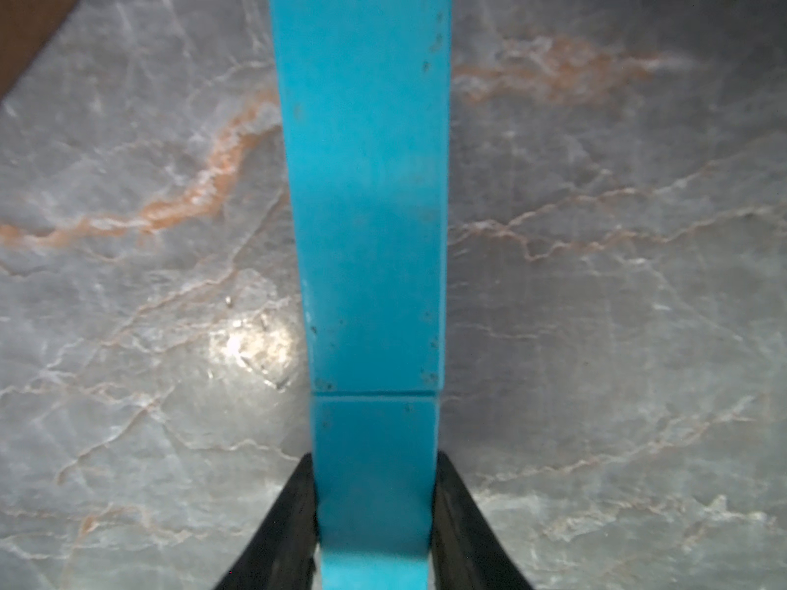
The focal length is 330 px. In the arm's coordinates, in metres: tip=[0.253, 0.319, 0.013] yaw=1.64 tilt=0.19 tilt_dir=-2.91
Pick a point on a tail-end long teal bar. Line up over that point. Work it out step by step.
Tail-end long teal bar: at (373, 428)
Going straight down, the gripper lands at: (372, 477)
Error right in the image ~ 0.000 m
Error up in the image ~ 0.025 m
Image right, in the arm's axes = (cos(yaw), sin(yaw)) = (cos(1.64), sin(1.64)) = (-0.069, 0.998)
Image up, in the arm's axes = (-sin(yaw), cos(yaw)) = (-0.998, -0.069)
Move = error right * image right + error up * image up = 0.000 * (-0.069, 0.998) + 0.025 * (-0.998, -0.069) = (-0.025, -0.002) m
New position = tip + move = (0.253, 0.319) + (-0.025, -0.002) = (0.228, 0.317) m
Length of the move = sqrt((-0.025)**2 + (-0.002)**2) = 0.025 m
Lined up to begin with (within 0.02 m)? 0.025 >= 0.02, so no
